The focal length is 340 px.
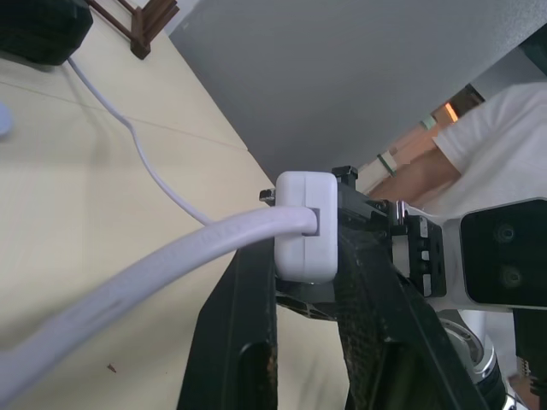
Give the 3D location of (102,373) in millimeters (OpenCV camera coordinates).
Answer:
(-88, 86, 172)

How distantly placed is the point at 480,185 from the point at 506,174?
5.1cm

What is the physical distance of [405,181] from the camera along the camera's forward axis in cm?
78.3

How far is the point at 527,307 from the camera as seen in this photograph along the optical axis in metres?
0.126

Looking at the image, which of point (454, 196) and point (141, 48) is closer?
point (141, 48)

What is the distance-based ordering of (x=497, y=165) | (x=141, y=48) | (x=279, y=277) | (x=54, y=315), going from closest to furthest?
(x=279, y=277)
(x=54, y=315)
(x=141, y=48)
(x=497, y=165)

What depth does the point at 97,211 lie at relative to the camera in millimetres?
242

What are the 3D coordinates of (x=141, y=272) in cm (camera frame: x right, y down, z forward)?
(-2.5, 1.2, 6.3)

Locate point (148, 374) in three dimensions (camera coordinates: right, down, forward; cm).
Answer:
(-7.1, 9.6, 19.0)

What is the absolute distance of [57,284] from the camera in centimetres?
18.4

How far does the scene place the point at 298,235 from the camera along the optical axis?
82 millimetres

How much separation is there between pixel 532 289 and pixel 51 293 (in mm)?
224

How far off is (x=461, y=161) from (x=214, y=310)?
32.97 inches

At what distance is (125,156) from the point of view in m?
0.307

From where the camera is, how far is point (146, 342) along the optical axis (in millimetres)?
203

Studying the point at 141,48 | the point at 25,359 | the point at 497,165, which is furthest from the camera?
the point at 497,165

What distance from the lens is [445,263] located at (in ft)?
0.516

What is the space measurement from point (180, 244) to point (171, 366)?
6.86 inches

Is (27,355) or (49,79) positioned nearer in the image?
(27,355)

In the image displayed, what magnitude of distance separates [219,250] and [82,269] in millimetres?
176

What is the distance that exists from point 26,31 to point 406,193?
28.96 inches

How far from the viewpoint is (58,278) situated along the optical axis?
0.611 feet
